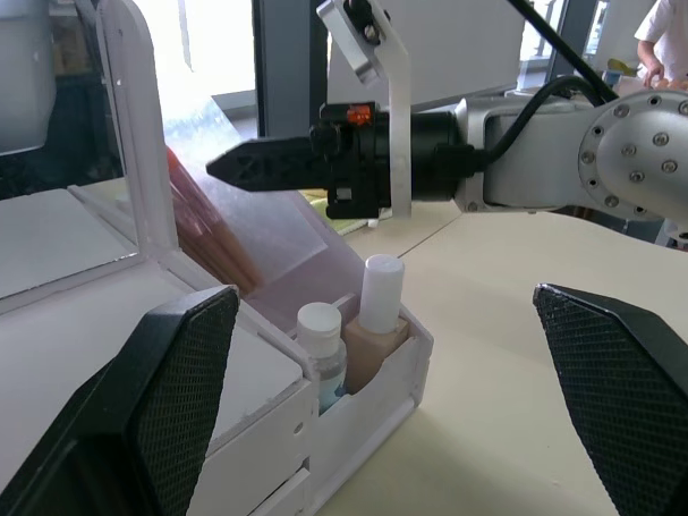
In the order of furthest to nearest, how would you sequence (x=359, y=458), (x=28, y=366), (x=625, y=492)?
(x=359, y=458), (x=28, y=366), (x=625, y=492)

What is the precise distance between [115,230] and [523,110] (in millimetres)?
205

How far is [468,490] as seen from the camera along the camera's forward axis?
274 millimetres

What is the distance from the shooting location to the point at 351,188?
23.9 cm

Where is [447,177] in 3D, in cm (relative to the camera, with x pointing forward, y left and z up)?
(22.3, -5.1, 4.0)

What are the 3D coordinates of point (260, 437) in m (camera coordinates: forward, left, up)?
(0.169, 0.032, -0.067)

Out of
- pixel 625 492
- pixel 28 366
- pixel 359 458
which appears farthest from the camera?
pixel 359 458

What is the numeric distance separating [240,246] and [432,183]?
0.130m

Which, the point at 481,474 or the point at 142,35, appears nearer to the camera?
the point at 142,35

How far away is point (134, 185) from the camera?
218 mm

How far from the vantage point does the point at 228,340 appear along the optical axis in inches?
3.76

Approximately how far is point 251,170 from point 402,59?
10.1 centimetres

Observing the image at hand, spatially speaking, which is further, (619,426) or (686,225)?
(686,225)

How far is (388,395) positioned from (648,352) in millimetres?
227

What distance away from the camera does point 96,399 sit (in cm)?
6.1

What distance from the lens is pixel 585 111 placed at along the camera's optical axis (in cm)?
20.1

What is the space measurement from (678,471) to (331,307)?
183 millimetres

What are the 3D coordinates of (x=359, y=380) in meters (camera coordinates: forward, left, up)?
(0.275, -0.009, -0.075)

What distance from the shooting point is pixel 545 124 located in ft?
0.683

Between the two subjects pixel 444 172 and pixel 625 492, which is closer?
pixel 625 492

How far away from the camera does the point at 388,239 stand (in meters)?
0.551

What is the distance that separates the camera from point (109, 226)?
0.220 meters

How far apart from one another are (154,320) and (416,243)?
48.9 centimetres
